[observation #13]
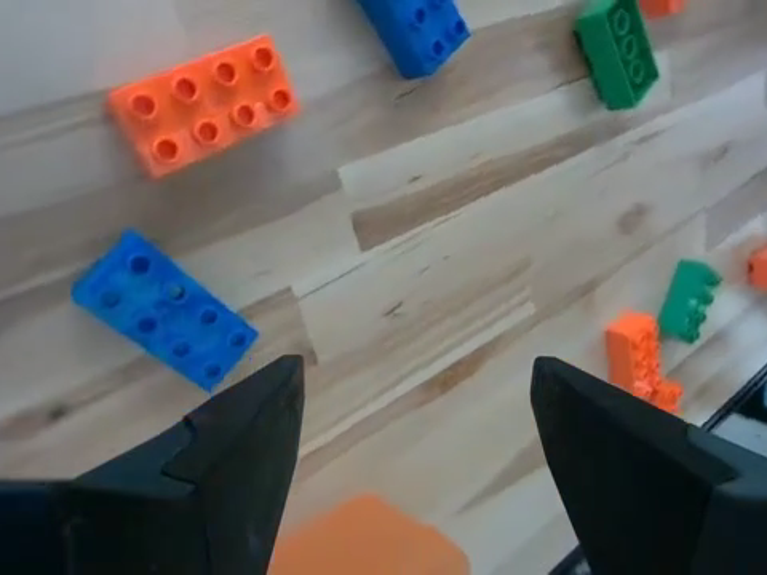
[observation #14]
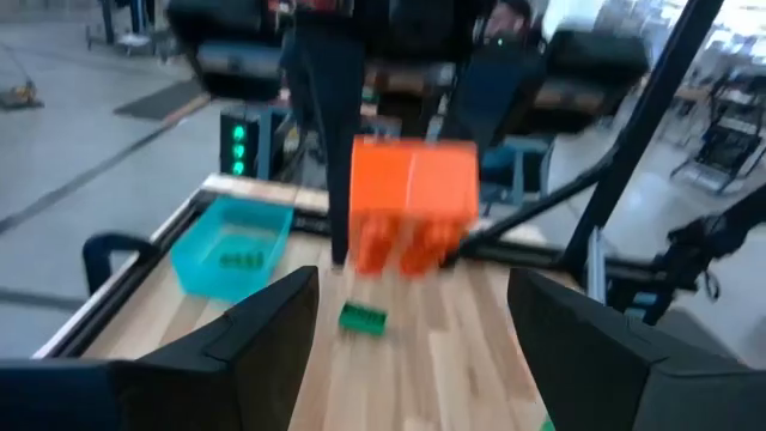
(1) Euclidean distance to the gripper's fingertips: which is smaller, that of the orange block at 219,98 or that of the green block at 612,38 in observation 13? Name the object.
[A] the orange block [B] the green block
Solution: A
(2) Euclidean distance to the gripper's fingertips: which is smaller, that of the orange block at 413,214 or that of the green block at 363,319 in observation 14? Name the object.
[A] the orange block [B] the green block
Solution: A
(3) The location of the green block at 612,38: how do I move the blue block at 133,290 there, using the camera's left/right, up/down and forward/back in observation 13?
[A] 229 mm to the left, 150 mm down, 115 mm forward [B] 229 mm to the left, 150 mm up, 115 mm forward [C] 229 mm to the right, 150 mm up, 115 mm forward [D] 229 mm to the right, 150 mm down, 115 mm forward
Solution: C
